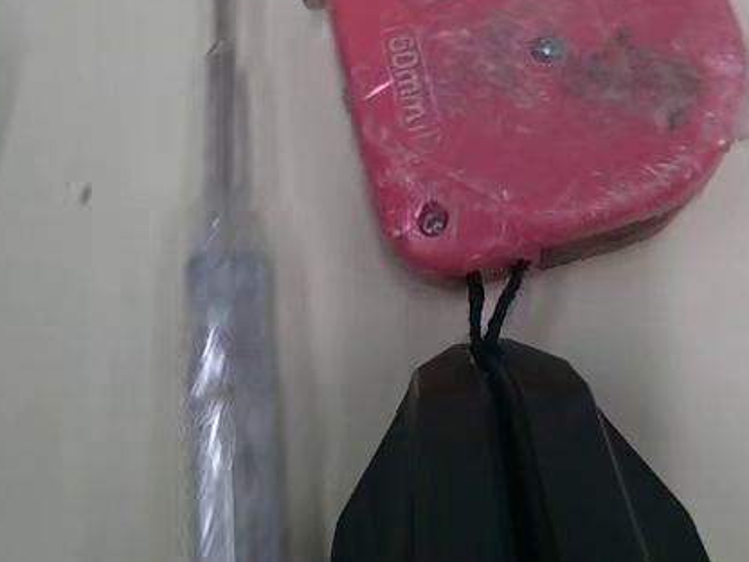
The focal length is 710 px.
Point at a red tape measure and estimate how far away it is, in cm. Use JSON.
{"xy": [544, 74], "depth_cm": 10.3}
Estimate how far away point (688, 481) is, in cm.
10.0
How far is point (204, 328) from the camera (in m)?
0.109
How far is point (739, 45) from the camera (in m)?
0.103
